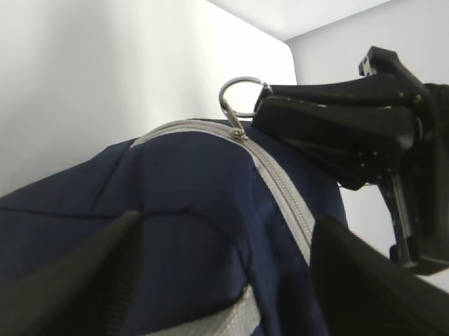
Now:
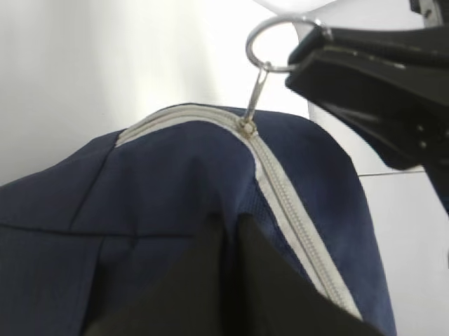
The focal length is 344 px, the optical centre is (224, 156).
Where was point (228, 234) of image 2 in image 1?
on the gripper
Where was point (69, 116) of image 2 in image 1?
[89, 123]
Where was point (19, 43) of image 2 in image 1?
[49, 59]
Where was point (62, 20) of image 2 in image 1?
[84, 39]
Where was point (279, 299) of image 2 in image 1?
on the gripper
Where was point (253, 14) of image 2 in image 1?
[252, 33]
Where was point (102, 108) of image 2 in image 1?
[117, 116]
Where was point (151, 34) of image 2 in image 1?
[161, 52]
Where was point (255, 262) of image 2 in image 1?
on the gripper
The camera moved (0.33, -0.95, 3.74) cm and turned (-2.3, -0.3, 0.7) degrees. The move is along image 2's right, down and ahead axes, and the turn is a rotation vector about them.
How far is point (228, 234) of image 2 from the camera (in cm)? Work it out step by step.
In image 1: it moves with the camera, so can't triangulate
Depth ≈ 10.5 cm
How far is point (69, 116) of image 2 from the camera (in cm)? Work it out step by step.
In image 1: (89, 123)
Lens distortion: small
With the camera's turn undone = (89, 123) rotated by (2.3, 0.3, -0.7) degrees = (90, 111)
Disparity in x = 90 - 69 = 21 px
Pixels from centre = 90 - 224 = -134 px
Depth = (focal length · move right - pixels from centre · move ahead) / disparity = (344 · 0.33 - (-134) · 3.74) / 21 = (113.52 - (-501.16)) / 21 = 614.68 / 21 = 29.3 cm
